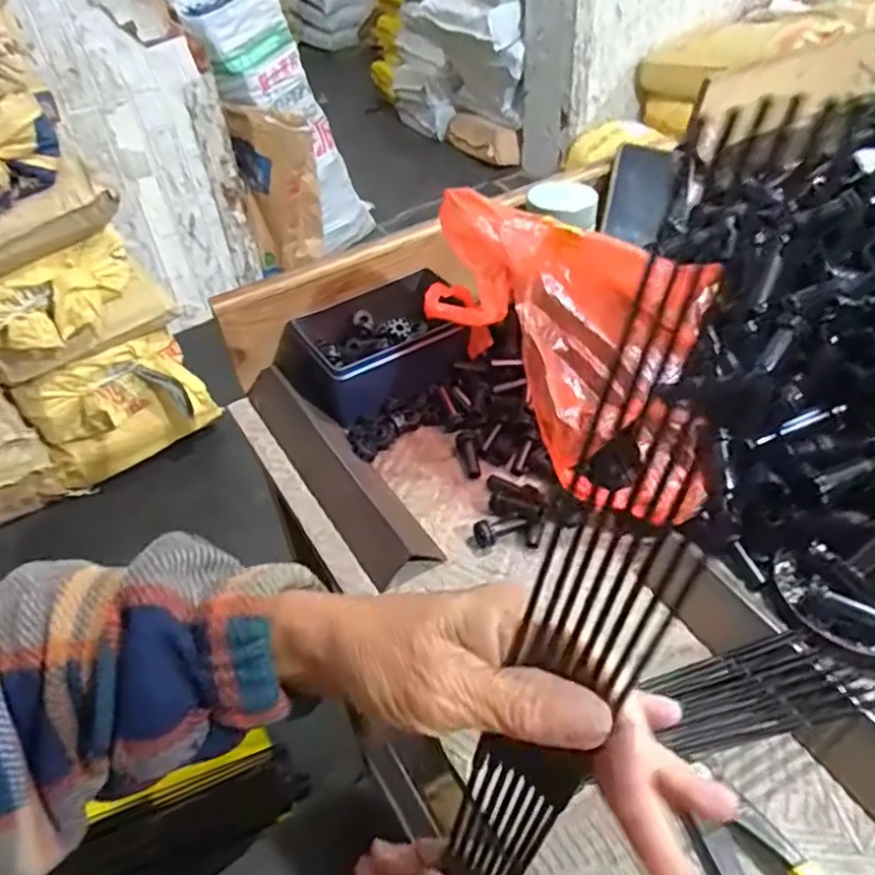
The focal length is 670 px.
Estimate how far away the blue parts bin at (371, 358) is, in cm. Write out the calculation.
Edge pixels: (274, 364), (442, 281)
Physical size: about 16.2 cm
Size in pixels = sqrt((442 - 274)^2 + (364 - 281)^2) = 187 px
Distance = focal length * physical size / size in pixels = 670 * 16.2 / 187 = 58.0 cm
